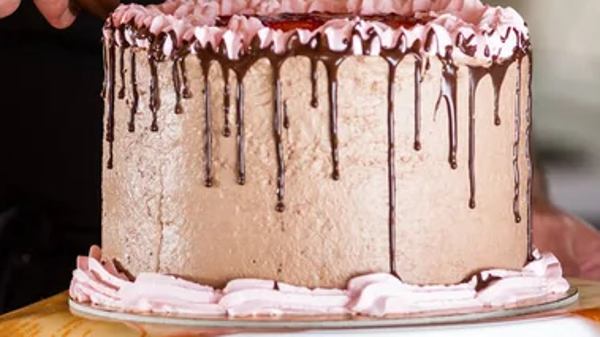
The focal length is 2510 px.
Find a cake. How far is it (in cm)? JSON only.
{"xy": [314, 160], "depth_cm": 122.7}
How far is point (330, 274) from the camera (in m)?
1.224
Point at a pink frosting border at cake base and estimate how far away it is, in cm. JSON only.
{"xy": [303, 299], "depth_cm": 121.1}
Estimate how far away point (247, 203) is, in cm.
123.6
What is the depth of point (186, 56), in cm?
125.0
